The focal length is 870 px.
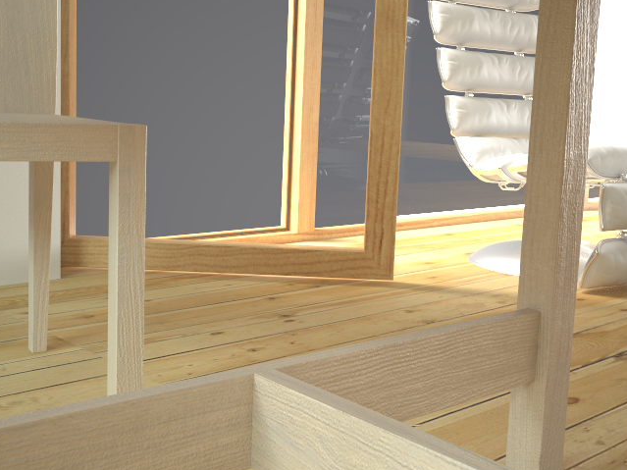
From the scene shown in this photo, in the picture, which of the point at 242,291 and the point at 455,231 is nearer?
the point at 242,291

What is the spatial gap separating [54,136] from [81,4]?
1.23 m

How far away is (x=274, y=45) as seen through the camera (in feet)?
7.40

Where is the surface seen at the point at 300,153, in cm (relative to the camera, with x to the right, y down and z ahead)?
(-3, -22, 230)

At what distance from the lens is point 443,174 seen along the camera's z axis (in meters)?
3.52

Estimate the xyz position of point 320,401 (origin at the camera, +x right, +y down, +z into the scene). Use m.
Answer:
(0.01, 0.14, 0.73)

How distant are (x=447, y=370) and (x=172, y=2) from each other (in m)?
1.56

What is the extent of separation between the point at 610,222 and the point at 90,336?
52.5 inches

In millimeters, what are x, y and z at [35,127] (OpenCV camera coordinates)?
(-357, -139, 1135)

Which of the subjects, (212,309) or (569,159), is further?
(212,309)

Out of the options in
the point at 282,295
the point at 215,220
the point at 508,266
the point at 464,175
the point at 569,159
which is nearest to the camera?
the point at 569,159

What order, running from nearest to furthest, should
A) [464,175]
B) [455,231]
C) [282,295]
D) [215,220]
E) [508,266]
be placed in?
[282,295]
[215,220]
[508,266]
[455,231]
[464,175]

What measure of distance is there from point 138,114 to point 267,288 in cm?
57

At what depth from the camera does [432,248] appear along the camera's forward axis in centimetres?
296

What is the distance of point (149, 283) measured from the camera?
225cm

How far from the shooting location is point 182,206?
233cm

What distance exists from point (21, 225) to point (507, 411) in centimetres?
133

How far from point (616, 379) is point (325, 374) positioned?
91 cm

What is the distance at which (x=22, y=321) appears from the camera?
6.04 feet

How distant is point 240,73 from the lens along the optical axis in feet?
7.45

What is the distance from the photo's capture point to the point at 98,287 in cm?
218

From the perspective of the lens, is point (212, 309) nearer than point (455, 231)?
Yes

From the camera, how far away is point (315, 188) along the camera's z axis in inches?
90.9
